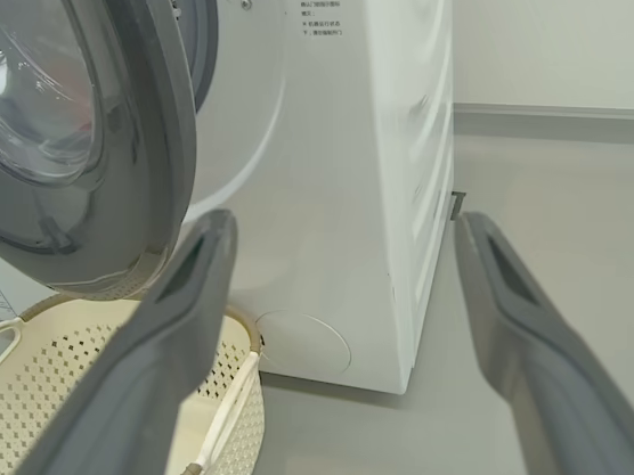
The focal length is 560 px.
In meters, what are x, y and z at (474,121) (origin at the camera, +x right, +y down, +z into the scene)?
(0.332, -0.247, 1.172)

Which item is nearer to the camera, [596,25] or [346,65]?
[346,65]

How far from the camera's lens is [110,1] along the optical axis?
0.875 ft

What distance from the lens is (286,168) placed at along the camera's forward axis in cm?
47.0

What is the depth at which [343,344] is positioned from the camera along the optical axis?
588mm

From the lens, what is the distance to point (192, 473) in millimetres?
437

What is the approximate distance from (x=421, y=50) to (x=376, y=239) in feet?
0.654

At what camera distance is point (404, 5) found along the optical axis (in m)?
0.456

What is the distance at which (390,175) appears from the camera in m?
0.468

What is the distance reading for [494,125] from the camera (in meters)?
1.146

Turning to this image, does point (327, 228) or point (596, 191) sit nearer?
point (327, 228)

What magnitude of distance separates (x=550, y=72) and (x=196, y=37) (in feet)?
2.383

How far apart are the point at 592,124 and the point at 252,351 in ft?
2.954

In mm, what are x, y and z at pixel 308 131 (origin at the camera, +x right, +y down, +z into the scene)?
(-7, -85, 442)

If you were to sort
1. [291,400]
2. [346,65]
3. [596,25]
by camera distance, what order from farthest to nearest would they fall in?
[596,25] > [291,400] > [346,65]

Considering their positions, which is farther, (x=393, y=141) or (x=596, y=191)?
(x=596, y=191)

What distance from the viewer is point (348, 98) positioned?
415 millimetres

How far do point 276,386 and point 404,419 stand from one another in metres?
0.158

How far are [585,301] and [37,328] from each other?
26.33 inches

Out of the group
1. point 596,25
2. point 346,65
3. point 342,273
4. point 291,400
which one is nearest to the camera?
point 346,65

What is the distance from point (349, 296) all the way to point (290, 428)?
191 mm

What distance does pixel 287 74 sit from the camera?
41.8cm

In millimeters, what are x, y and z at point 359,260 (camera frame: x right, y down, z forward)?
(38, 20, 508)
